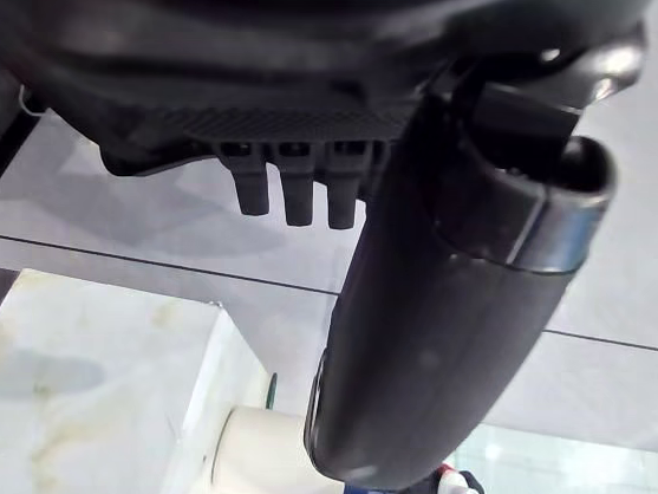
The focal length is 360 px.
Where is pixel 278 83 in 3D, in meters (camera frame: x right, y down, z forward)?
(-0.007, -0.022, 0.050)

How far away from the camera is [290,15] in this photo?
42mm

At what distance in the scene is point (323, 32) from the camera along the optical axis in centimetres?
4.3

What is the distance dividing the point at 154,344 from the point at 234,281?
52.8 centimetres

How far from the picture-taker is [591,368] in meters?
0.70

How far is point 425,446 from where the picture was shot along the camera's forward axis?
0.234 feet

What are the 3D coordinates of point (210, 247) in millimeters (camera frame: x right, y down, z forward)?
(-249, 1, 787)

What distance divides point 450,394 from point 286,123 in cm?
6.0

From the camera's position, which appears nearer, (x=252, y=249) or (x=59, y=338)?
(x=59, y=338)

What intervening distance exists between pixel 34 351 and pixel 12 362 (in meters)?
0.01

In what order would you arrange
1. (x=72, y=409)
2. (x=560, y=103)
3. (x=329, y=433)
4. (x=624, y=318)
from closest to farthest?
1. (x=560, y=103)
2. (x=329, y=433)
3. (x=72, y=409)
4. (x=624, y=318)

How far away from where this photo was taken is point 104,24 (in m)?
0.04

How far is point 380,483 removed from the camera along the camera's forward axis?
0.08 m

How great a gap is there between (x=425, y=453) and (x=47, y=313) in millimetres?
265

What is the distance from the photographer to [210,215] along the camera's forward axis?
821 mm

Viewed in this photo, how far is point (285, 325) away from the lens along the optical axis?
0.72 metres

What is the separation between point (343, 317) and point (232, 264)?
0.73 m

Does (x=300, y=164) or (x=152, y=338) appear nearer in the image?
(x=300, y=164)

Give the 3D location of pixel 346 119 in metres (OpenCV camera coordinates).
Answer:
(0.004, -0.025, 0.071)

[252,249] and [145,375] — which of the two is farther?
[252,249]

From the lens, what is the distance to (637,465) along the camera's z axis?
0.64m

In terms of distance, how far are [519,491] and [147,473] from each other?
2.214ft

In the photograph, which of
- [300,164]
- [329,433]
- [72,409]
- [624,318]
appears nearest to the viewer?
[329,433]
